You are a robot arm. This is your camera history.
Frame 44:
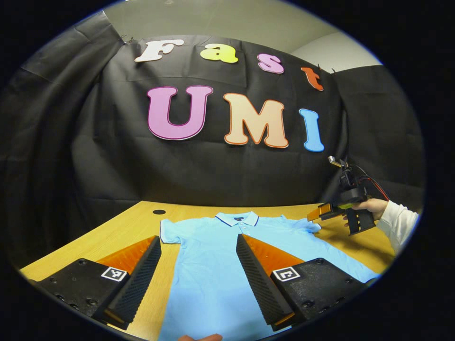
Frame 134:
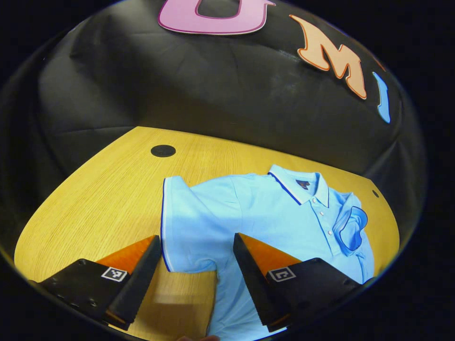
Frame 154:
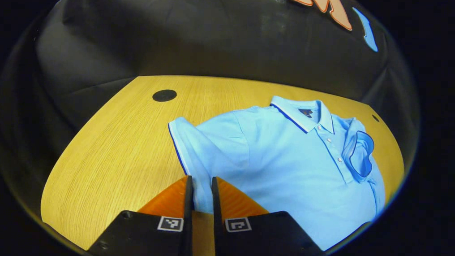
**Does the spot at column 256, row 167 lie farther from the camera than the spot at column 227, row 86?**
no

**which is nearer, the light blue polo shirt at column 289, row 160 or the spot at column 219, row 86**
The light blue polo shirt at column 289, row 160, it seems.

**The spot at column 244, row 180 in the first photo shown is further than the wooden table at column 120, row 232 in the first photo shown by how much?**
About 37.1 centimeters.

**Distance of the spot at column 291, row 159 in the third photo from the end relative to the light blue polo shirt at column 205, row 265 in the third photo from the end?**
approx 66.1 centimeters

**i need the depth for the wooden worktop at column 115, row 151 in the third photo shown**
It's 14.6 centimeters away.

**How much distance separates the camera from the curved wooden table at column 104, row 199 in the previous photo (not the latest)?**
It's roughly 15.0 centimeters from the lens.

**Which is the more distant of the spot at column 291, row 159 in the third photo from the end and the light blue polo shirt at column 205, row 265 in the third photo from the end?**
The spot at column 291, row 159 in the third photo from the end is more distant.

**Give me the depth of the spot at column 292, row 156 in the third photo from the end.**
Roughly 72.5 centimeters from the viewpoint.

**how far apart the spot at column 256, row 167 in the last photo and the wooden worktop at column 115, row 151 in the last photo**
~18.9 centimeters

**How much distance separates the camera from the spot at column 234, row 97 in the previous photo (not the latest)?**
About 31.9 centimeters.

